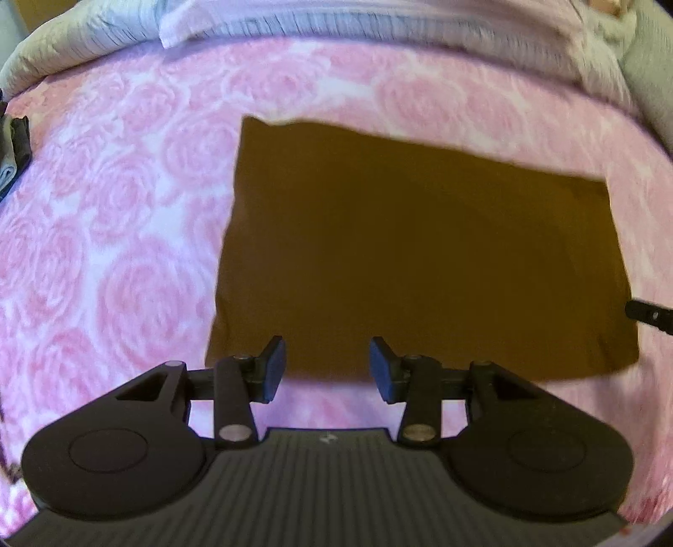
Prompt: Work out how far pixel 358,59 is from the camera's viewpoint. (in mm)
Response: 394 millimeters.

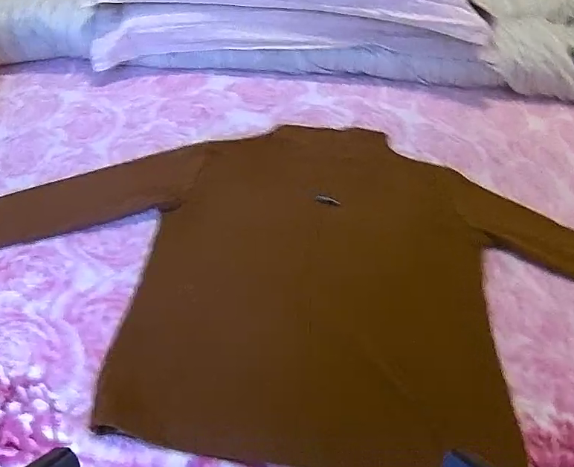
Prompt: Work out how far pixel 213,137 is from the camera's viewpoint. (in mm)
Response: 823 millimeters.

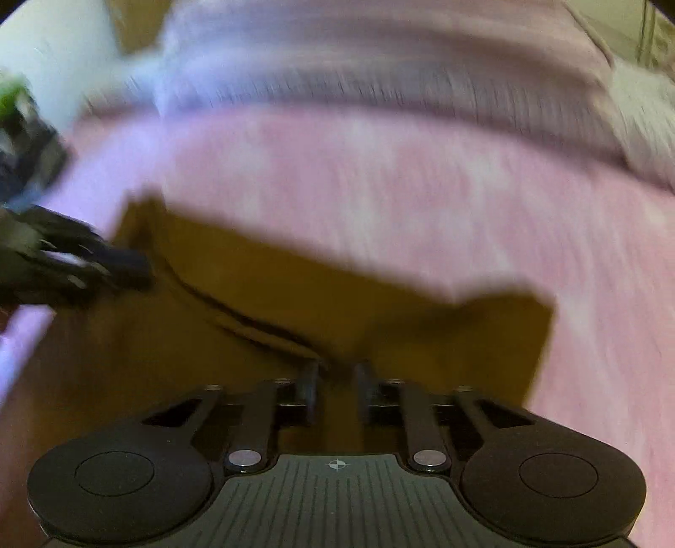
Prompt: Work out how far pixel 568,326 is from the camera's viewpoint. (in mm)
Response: 198 millimeters.

